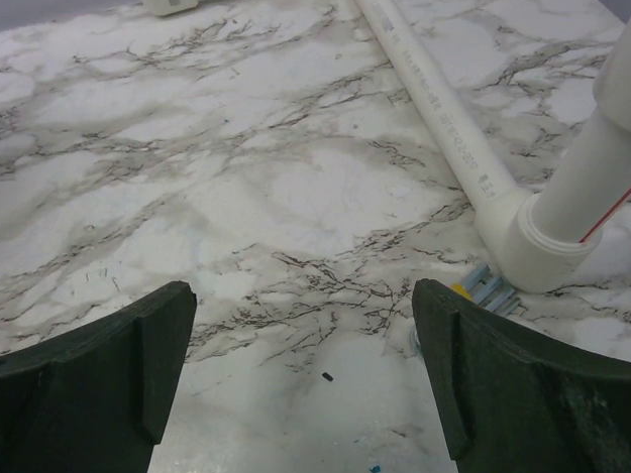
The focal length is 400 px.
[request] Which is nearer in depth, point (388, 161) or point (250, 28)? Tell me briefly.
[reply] Of point (250, 28) and point (388, 161), the one nearer the lens is point (388, 161).
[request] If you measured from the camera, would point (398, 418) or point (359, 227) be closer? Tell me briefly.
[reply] Weighing point (398, 418) against point (359, 227) for camera distance, the nearer is point (398, 418).
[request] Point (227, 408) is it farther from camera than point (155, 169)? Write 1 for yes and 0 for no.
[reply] 0
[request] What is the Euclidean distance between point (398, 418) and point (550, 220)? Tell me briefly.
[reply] Between point (398, 418) and point (550, 220), the distance is 10.7 centimeters.
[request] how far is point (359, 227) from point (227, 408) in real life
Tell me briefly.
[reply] The segment joining point (227, 408) and point (359, 227) has a length of 12.1 centimeters.
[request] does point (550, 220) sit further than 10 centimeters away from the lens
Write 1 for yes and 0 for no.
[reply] 1
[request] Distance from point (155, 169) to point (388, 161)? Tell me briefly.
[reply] Between point (388, 161) and point (155, 169), the distance is 16.2 centimeters.
